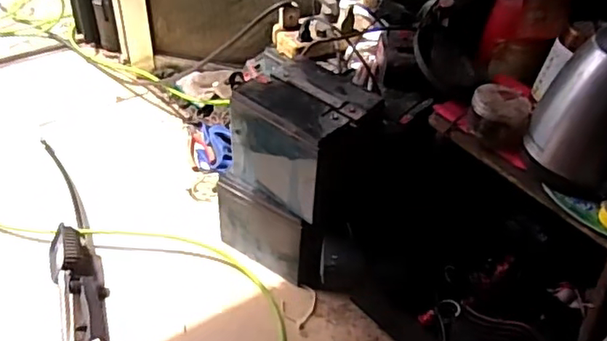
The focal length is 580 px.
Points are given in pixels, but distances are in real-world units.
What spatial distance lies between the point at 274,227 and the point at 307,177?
166 mm

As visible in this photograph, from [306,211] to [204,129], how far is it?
20.59 inches

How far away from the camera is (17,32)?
1.743 m

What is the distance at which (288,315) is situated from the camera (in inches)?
38.77

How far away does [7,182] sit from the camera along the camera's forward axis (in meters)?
1.264

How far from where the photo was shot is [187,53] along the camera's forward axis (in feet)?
4.813

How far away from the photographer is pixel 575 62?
78.4 centimetres

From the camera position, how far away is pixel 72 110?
139.4 centimetres

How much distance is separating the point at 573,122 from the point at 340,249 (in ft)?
1.259

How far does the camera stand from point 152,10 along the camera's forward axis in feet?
4.579

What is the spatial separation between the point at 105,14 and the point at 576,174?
1.253m

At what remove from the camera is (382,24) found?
3.408 feet

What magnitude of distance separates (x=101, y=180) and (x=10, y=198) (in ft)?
0.732

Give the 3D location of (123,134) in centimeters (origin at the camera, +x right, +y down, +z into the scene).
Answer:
(-42.0, -8.3, 133.9)

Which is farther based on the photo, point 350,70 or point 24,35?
point 24,35

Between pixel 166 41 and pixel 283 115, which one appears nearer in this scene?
pixel 283 115

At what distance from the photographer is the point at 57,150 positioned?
126.7 cm

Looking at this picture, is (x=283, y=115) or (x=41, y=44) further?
(x=41, y=44)

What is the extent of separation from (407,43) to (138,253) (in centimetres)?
63.1

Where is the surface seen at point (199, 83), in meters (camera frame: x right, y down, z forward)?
(-0.255, -0.211, 1.410)

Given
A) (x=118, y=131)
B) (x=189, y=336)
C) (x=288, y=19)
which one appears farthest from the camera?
(x=118, y=131)

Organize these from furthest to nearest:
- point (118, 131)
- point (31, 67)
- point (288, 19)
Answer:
point (31, 67), point (118, 131), point (288, 19)

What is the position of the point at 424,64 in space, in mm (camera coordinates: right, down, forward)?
(198, -173, 947)
